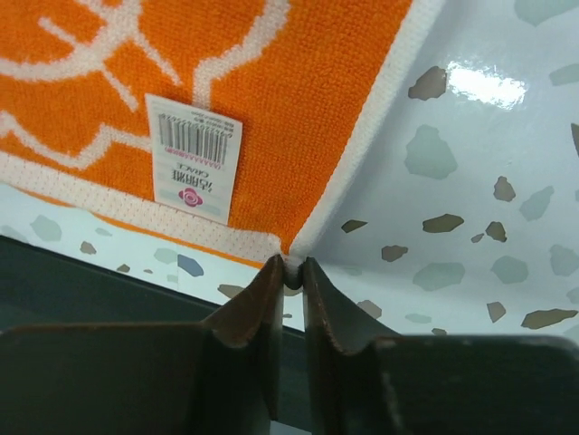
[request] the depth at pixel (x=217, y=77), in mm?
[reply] 105
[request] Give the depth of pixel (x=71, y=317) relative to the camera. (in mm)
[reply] 228
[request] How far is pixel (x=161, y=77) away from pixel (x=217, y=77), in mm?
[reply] 18
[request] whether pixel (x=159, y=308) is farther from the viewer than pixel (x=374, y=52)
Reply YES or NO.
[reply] YES
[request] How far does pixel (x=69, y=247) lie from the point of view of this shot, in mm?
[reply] 188
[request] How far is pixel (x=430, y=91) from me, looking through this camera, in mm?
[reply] 102
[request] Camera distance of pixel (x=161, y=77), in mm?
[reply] 108
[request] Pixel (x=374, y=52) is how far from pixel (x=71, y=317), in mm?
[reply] 239
